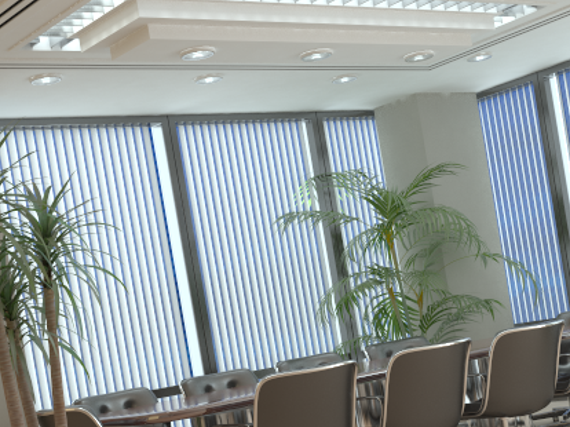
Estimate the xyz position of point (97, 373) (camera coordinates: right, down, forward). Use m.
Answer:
(-1.51, 1.29, 9.73)

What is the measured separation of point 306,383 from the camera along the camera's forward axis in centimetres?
630

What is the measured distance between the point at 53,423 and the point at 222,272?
4176 mm

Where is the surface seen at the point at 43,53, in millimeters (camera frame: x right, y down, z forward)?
(-1512, -992, 7857)

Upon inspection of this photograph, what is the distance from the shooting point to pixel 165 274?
407 inches

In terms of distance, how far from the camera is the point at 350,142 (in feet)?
38.8

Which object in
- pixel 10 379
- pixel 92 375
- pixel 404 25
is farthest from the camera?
pixel 92 375

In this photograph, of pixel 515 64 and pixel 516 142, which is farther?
pixel 516 142

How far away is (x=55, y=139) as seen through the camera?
991 centimetres

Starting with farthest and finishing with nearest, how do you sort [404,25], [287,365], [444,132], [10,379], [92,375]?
[444,132], [92,375], [287,365], [404,25], [10,379]

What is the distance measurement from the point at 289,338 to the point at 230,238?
1071mm

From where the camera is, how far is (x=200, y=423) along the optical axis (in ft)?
23.6

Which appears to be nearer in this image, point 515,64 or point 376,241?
point 515,64

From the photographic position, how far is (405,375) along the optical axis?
6758mm

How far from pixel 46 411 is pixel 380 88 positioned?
5214 millimetres

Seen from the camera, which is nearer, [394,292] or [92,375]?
[92,375]

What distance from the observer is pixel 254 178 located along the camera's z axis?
11.0m

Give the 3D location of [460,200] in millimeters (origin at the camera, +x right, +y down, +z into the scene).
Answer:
(1652, -119, 11459)

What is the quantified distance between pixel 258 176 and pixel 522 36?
8.93 ft

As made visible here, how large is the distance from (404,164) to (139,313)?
9.95 feet

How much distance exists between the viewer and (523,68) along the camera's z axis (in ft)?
36.1

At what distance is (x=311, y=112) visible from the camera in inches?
450

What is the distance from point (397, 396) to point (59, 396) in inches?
104
